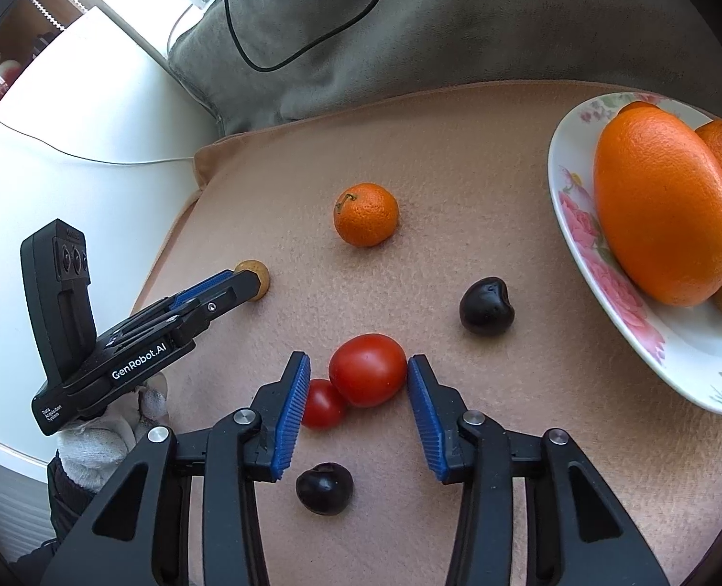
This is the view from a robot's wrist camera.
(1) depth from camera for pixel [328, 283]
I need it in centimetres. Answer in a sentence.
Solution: The camera sees pixel [328, 283] at a depth of 17.4 cm.
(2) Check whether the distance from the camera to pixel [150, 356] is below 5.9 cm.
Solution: No.
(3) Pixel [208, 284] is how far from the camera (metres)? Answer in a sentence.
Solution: From where the picture was taken, pixel [208, 284] is about 0.198 m away.
